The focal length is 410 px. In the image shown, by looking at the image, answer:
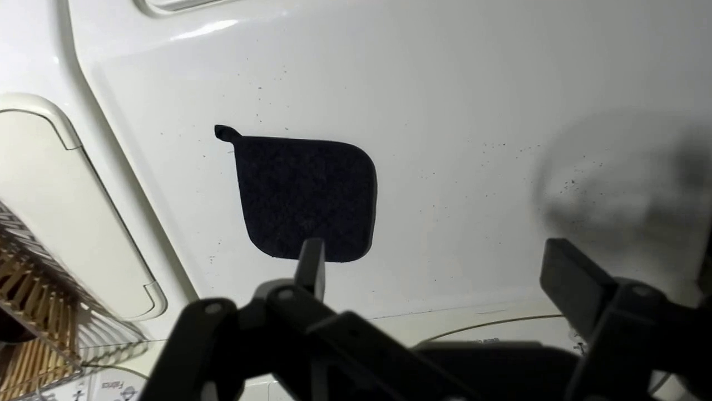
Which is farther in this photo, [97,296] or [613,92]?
[97,296]

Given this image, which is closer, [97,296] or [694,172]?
[694,172]

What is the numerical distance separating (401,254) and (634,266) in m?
0.303

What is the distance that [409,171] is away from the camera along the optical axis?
0.476m

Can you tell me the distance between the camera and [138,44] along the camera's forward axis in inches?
16.40

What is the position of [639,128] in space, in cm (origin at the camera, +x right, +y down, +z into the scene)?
(30.2, -8.0, 43.9)

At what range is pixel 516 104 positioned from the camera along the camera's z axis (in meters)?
0.432

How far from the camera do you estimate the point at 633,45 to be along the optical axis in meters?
0.398

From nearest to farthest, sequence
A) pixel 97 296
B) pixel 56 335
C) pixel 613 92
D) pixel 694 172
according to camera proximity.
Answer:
pixel 613 92 → pixel 694 172 → pixel 56 335 → pixel 97 296

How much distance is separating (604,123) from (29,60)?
61.1 cm

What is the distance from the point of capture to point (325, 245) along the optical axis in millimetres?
522

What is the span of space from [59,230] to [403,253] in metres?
0.449

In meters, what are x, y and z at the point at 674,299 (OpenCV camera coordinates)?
(0.429, 0.132, 0.554)

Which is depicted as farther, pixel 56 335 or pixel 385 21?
pixel 56 335

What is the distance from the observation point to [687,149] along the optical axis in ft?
1.473

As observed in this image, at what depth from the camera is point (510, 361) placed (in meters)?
0.091

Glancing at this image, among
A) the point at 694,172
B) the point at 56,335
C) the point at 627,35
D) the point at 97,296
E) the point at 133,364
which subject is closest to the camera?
the point at 627,35

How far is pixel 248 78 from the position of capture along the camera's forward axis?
0.429m

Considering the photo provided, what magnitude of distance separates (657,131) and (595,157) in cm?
6.5

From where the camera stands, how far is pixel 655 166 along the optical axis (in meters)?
0.460

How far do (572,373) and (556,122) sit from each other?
0.418m

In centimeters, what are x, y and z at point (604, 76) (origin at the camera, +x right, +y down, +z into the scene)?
(25.0, -12.8, 41.4)

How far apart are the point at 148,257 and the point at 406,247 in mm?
348
